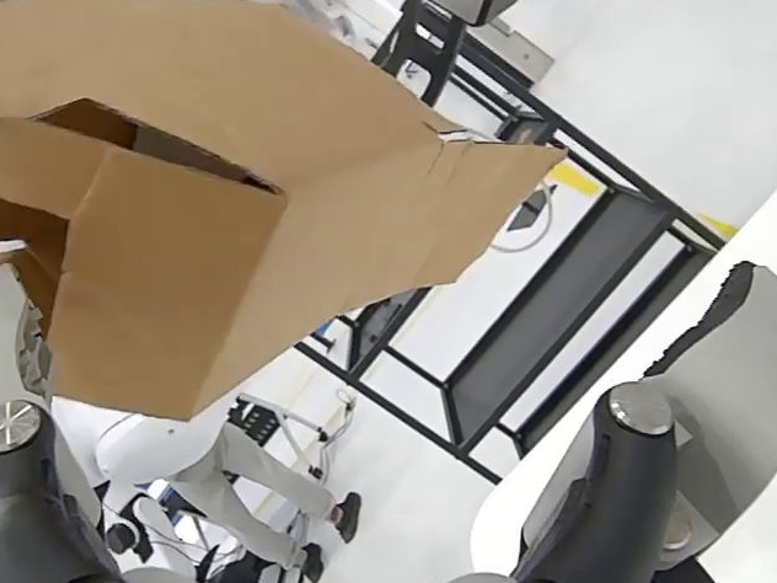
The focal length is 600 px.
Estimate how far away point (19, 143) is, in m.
0.113
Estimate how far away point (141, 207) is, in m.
0.122
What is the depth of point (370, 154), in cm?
14.6
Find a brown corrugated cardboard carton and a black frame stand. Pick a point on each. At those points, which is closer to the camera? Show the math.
Brown corrugated cardboard carton: at (205, 177), depth ≈ 12.0 cm
Black frame stand: at (631, 223), depth ≈ 121.0 cm
Comparison: 12.0 < 121.0
Answer: brown corrugated cardboard carton
